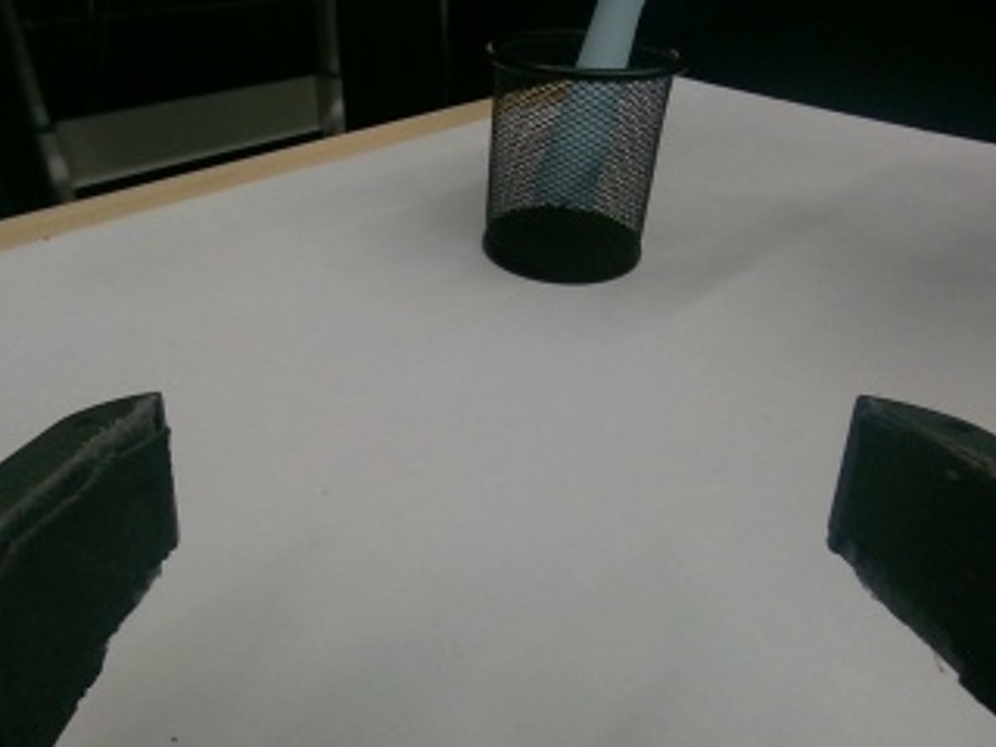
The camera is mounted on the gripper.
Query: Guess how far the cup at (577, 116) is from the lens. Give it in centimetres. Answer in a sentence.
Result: The cup at (577, 116) is at a depth of 28.4 centimetres.
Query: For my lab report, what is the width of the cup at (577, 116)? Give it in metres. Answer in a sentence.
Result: The physical width of the cup at (577, 116) comes out to 0.076 metres.
